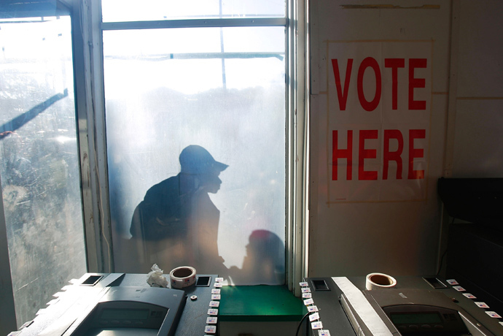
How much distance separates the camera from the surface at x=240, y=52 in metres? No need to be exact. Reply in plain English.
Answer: The depth of the surface at x=240, y=52 is 1.8 meters.
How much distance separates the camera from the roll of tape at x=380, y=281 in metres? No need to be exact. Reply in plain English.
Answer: The depth of the roll of tape at x=380, y=281 is 1.2 meters.
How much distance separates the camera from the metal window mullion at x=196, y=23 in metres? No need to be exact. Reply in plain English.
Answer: The depth of the metal window mullion at x=196, y=23 is 1.8 meters.
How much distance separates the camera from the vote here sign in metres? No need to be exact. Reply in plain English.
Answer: The depth of the vote here sign is 1.7 meters.
